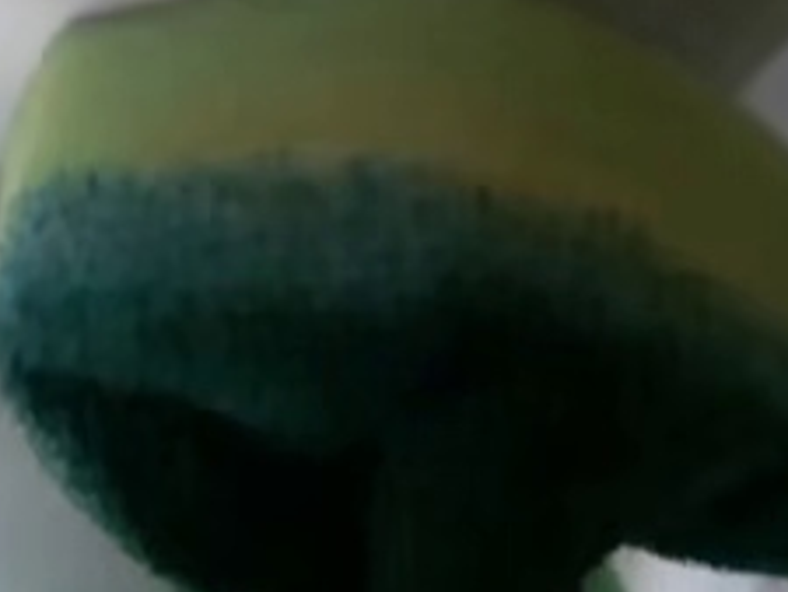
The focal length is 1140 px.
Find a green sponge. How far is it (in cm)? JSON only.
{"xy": [453, 320], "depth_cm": 8.4}
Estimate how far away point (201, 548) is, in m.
0.09
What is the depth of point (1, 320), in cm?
8.5
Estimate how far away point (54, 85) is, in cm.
8.0
